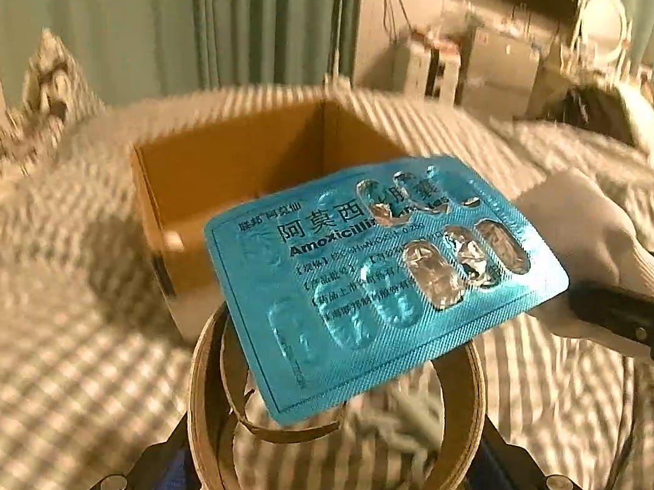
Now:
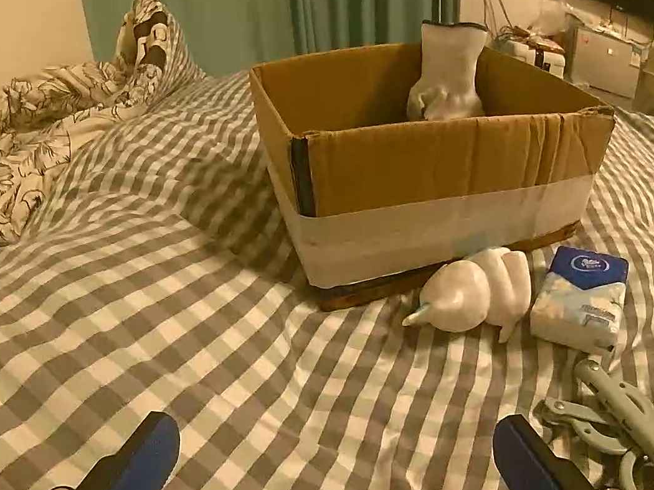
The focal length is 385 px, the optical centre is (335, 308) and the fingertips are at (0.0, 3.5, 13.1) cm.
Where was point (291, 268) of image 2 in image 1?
[170, 322]
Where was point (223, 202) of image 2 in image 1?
[118, 264]
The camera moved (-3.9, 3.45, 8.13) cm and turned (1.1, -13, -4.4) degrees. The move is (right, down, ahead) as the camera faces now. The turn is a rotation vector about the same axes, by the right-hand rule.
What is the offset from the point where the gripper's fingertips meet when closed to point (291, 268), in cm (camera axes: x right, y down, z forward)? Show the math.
Match in image 1: (170, 322)
Lens distortion: small
Without the rotation = (170, 322) rotated by (-1.1, 13, 4.4) degrees = (265, 320)
Shift in y = 320 − 268 = 52 px
Pixels from centre = 320 − 308 = 12 px
Depth = (focal length × move down − pixels from centre × move ahead) ÷ shift = (385 × 3.45 − 12 × 8.13) ÷ 52 = (1328.25 − 97.56) ÷ 52 = 1230.69 ÷ 52 = 23.7 cm
Right of the camera = (x − centre x) × depth ÷ focal length = (291 − 335) × 23.7 ÷ 385 = -2.7 cm
Down from the camera = (y − centre y) × depth ÷ focal length = (268 − 308) × 23.7 ÷ 385 = -2.5 cm
From the fingertips = (right, down, depth) − fingertips = (-2.7, -2.5, 23.7) − (0.0, 3.5, 13.1) = (-2.7, -6.0, 10.6) cm
Between the fingers? no
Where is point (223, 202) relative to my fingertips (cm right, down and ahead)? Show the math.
Match in image 1: (118, 264)
Lens distortion: large, but it mostly cancels out here
Without the rotation = (118, 264) rotated by (-1.1, 13, 4.4) degrees = (225, 263)
Shift in y = 263 − 202 = 61 px
Pixels from centre = 263 − 308 = -45 px
Depth = (focal length × move down − pixels from centre × move ahead) ÷ shift = (385 × 3.45 − (-45) × 8.13) ÷ 61 = (1328.25 − (-365.85)) ÷ 61 = 1694.1 ÷ 61 = 27.8 cm
Right of the camera ≈ -8.6 cm
Down from the camera ≈ -8.2 cm
From the fingertips = (right, down, depth) − fingertips = (-8.6, -8.2, 27.8) − (0.0, 3.5, 13.1) = (-8.6, -11.7, 14.7) cm
Between the fingers? no
